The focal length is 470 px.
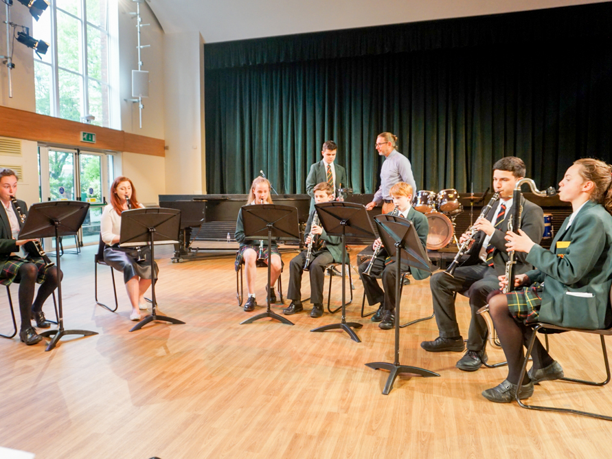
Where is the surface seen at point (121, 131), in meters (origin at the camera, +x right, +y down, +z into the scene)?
(-3.71, -1.97, 9.50)

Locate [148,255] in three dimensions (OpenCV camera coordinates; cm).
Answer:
(-146, 24, 434)

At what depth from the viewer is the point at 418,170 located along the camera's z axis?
1001cm

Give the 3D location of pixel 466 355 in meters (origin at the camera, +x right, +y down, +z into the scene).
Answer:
(0.99, 0.77, 2.91)

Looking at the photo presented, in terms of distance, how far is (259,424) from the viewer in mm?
2207

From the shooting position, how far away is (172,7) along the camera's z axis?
32.4 feet

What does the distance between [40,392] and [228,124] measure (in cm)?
915

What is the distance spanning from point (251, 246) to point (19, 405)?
2.37m

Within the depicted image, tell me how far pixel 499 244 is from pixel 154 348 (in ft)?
7.75

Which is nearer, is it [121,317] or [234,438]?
[234,438]

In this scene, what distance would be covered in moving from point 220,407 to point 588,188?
2.06 meters

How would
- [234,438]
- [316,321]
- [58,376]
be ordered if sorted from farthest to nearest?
[316,321], [58,376], [234,438]

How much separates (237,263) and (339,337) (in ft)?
4.24

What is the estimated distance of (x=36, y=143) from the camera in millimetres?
7801

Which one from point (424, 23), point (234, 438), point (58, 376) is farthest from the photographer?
point (424, 23)

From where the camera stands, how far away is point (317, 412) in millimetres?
2333

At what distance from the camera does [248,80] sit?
35.6ft

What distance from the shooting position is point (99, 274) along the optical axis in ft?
19.5

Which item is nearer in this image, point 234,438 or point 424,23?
point 234,438

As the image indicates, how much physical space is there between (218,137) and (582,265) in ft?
32.5

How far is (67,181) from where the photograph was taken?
8677mm

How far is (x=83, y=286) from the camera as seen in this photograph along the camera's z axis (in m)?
5.25

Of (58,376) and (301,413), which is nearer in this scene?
(301,413)
